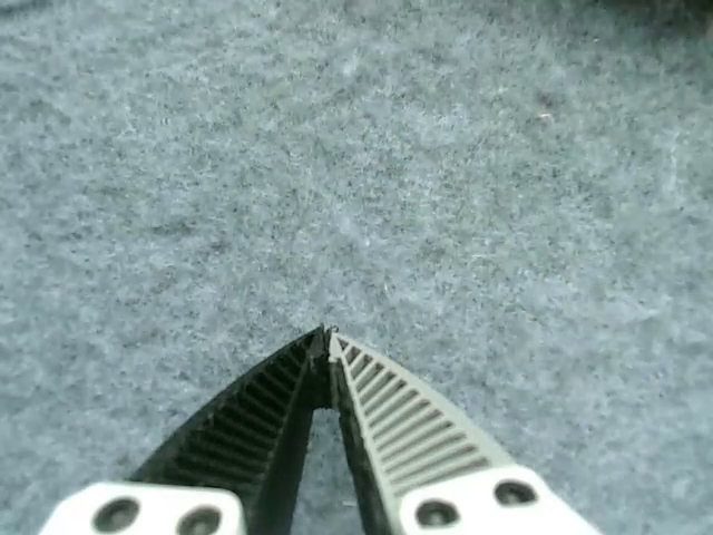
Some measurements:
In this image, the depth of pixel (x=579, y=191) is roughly 142mm.
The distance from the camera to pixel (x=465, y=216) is 139mm.
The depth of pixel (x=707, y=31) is 148mm.
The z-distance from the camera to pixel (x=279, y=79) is 139mm.
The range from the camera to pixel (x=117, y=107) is 136mm.
